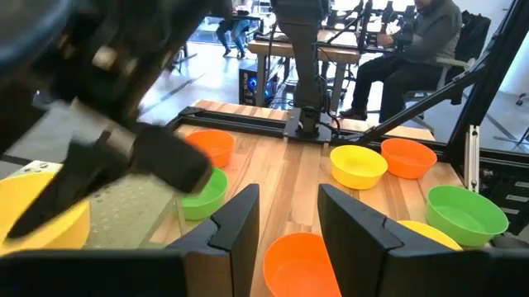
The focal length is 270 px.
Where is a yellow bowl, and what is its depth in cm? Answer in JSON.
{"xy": [359, 164], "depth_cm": 63.0}
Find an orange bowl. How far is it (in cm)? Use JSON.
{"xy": [402, 152], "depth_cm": 66.8}
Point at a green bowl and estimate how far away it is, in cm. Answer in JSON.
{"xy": [464, 214], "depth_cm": 51.0}
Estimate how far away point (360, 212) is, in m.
0.079
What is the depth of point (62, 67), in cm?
12.4
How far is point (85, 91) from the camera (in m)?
0.140
